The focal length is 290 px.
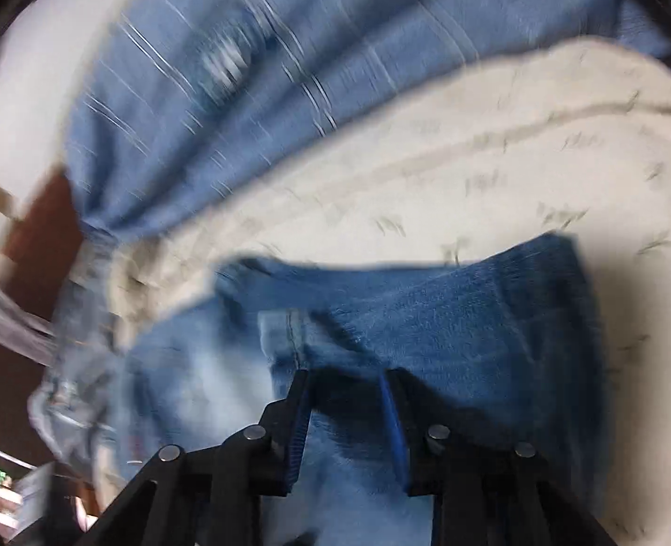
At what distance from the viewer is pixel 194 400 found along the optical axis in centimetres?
18.9

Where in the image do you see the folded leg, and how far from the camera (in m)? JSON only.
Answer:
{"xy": [456, 327], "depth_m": 0.105}

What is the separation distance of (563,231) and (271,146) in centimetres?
29.9

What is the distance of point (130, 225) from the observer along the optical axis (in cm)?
45.2

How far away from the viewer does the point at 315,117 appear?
0.910ft

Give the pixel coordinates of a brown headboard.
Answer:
(28,261)

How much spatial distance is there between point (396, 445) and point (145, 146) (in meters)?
0.532

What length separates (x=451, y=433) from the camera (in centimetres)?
7.1

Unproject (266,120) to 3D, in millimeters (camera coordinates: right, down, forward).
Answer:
(-83, -184, 304)

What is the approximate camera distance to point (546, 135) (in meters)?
0.136

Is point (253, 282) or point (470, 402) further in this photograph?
point (253, 282)

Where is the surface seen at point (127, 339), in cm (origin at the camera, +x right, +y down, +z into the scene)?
(-35.3, 10.3, 38.5)

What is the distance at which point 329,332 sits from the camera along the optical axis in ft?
0.444

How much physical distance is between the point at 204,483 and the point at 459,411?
0.091m

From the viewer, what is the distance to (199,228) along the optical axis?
0.403 meters

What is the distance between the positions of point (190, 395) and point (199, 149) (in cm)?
31.9

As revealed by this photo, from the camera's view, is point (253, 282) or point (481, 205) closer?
point (481, 205)

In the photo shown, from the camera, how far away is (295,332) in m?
0.138

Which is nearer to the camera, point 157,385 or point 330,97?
point 157,385
